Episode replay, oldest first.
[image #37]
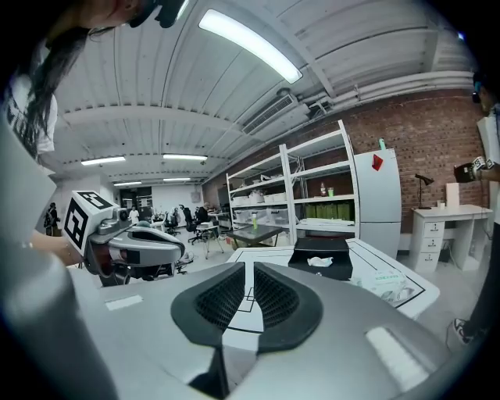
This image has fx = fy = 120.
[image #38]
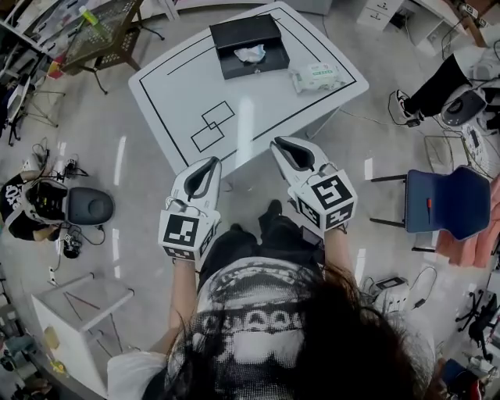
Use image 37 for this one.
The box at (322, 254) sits 0.5 m from the camera.
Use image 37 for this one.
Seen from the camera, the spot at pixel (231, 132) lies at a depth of 2.8 m.
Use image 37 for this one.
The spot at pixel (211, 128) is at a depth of 2.5 m.
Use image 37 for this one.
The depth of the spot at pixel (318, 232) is 2.1 m.
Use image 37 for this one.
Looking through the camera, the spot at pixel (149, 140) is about 2.3 m away.
